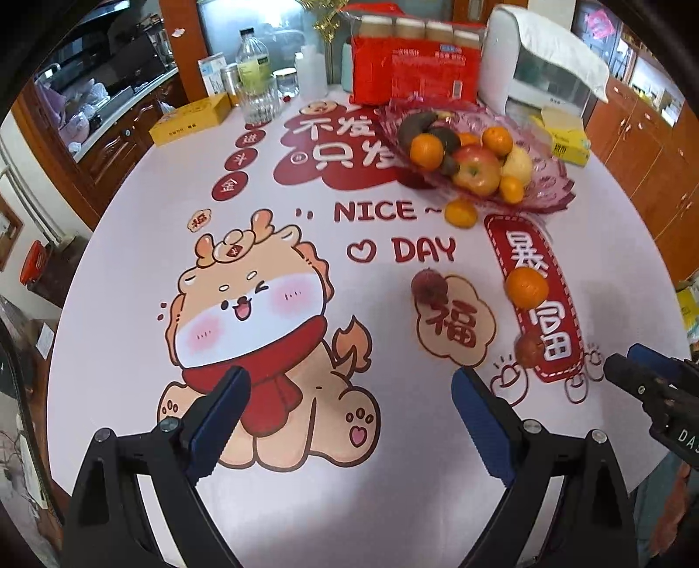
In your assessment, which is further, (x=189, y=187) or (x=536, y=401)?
(x=189, y=187)

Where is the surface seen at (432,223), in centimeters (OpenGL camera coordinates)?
(9.3, 8.0, -27.9)

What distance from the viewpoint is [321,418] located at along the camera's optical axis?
19.4cm

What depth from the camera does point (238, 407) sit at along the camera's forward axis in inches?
3.78

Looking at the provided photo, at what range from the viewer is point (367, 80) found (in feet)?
1.211

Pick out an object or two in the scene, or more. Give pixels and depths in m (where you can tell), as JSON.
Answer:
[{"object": "pink glass fruit bowl", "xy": [550, 184]}, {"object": "small orange", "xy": [461, 213], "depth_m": 0.257}, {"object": "yellow box", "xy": [192, 120], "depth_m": 0.403}]

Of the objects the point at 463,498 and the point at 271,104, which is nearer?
the point at 463,498

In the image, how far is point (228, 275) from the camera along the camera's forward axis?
0.838 feet

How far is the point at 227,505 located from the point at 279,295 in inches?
7.85

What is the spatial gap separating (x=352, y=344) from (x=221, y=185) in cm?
28.6

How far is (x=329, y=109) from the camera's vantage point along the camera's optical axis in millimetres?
421

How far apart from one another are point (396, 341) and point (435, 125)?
0.286 meters

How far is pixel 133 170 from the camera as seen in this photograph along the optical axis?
0.394 meters

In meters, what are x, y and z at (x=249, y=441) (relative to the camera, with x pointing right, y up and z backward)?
(-0.079, -0.117, -0.184)

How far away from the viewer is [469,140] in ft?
0.991

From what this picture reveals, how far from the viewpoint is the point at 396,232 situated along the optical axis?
27.3cm

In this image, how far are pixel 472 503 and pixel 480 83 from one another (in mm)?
752

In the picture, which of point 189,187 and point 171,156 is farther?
point 171,156
